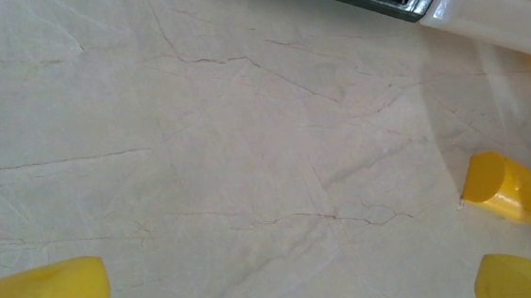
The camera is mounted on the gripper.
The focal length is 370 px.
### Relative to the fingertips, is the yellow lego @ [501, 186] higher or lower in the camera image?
higher

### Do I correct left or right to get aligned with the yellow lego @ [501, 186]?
right

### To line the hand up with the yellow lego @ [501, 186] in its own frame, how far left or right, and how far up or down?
right 123 millimetres / down 46 millimetres

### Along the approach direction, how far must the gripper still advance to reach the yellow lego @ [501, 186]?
109 millimetres

